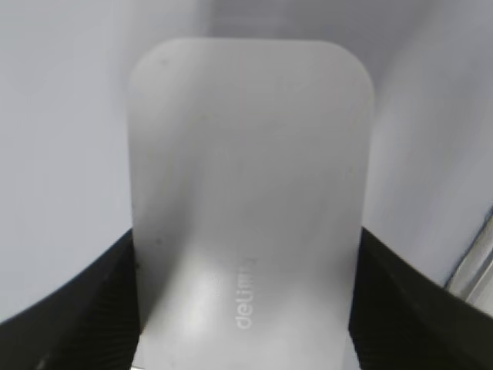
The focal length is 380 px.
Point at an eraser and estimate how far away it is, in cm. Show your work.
Location: (246, 193)
Endpoints: (132, 204), (362, 204)
Apparent span = 362 - 132 = 230 px
Actual span ≈ 5.9 cm
Distance = focal length * actual span / apparent span = 380 * 5.9 / 230 = 9.7 cm
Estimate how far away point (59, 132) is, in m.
0.191
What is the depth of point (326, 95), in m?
0.090
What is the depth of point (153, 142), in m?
0.093
